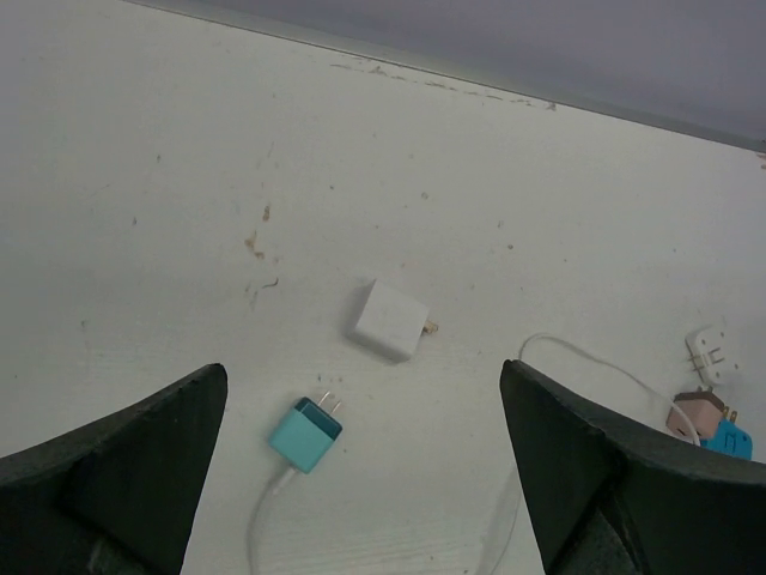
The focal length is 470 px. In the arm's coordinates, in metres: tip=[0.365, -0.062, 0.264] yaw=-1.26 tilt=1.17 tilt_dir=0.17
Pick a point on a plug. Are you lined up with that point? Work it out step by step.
Plug: at (306, 431)
Going straight down, the gripper lands at: (280, 412)
Error right in the image ≈ 0.018 m
Error up in the image ≈ -0.015 m
Image right, in the arm's axes = (cos(yaw), sin(yaw)) = (cos(-1.26), sin(-1.26)) = (0.306, -0.952)
Image up, in the arm's axes = (-sin(yaw), cos(yaw)) = (0.952, 0.306)
Move = error right × image right + error up × image up = 0.018 × (0.306, -0.952) + (-0.015) × (0.952, 0.306) = (-0.009, -0.022) m
Goal = tip + move = (0.365, -0.062) + (-0.009, -0.022) = (0.356, -0.084) m
Length of the move = √((-0.009)² + (-0.022)²) = 0.024 m
Lined up (within 0.02 m)? 0.024 ≥ 0.02, so no
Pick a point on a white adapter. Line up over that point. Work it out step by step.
White adapter: at (391, 320)
Going straight down, the gripper lands at: (280, 412)
Error right in the image ≈ 0.087 m
Error up in the image ≈ 0.077 m
Image right, in the arm's axes = (cos(yaw), sin(yaw)) = (cos(-1.26), sin(-1.26)) = (0.306, -0.952)
Image up, in the arm's axes = (-sin(yaw), cos(yaw)) = (0.952, 0.306)
Move = error right × image right + error up × image up = 0.087 × (0.306, -0.952) + 0.077 × (0.952, 0.306) = (0.100, -0.059) m
Goal = tip + move = (0.365, -0.062) + (0.100, -0.059) = (0.465, -0.121) m
Length of the move = √(0.100² + (-0.059)²) = 0.116 m
Lined up to begin with (within 0.02 m)? 0.116 ≥ 0.02, so no
